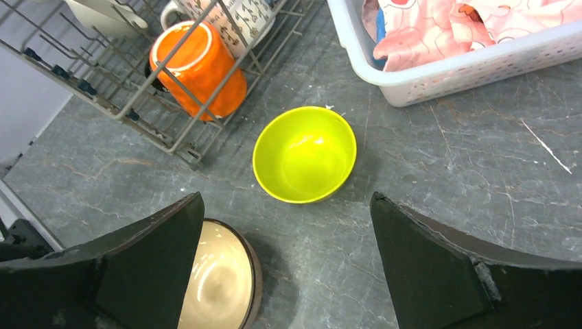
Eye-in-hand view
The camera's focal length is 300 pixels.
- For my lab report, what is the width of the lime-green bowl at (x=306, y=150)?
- 4.4 inches
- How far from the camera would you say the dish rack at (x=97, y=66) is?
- 22.3 inches
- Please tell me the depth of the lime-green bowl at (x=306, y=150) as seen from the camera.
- 14.3 inches
